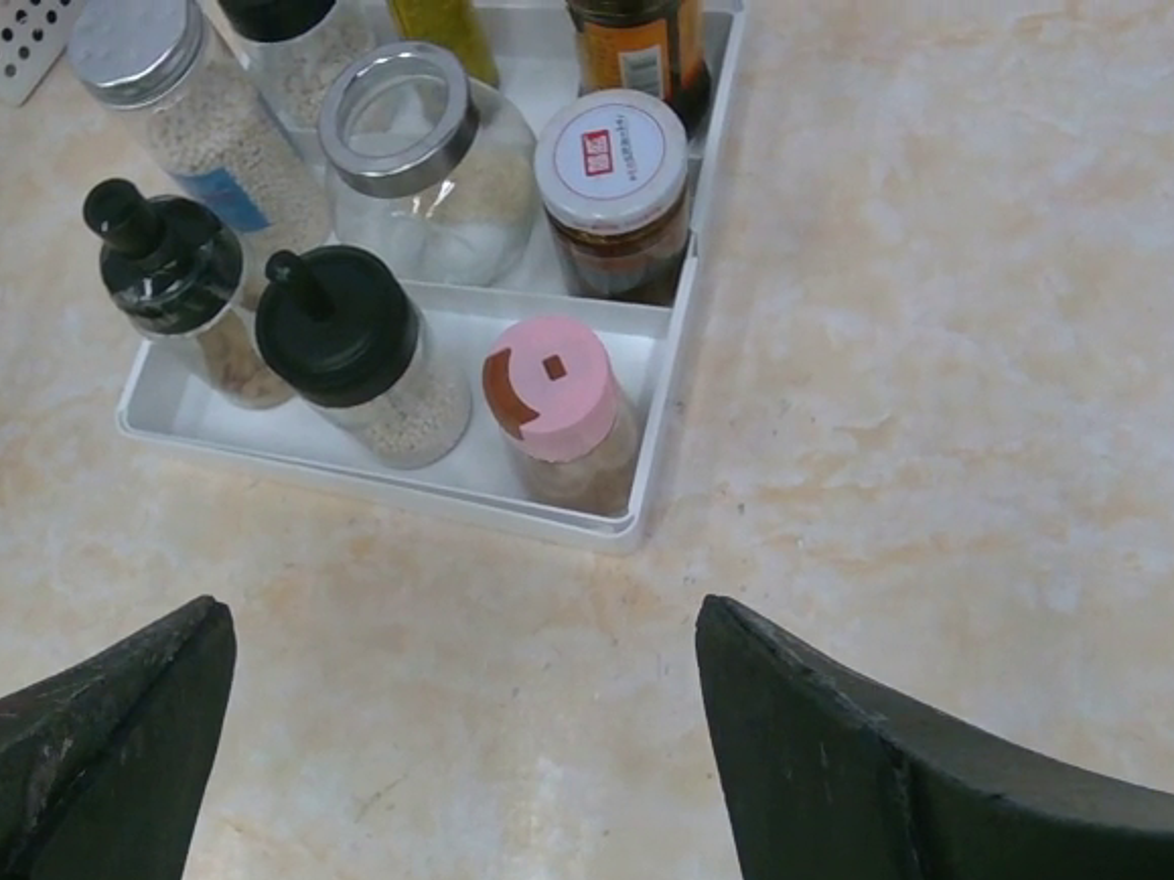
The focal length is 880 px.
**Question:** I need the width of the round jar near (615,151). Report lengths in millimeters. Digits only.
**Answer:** 59

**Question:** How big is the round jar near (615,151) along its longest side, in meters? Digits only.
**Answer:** 0.088

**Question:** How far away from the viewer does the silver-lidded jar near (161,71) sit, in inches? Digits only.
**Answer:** 13.8

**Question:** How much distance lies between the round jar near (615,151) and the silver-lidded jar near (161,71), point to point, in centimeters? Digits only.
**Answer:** 18.6

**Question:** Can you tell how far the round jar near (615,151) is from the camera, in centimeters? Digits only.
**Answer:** 35.1

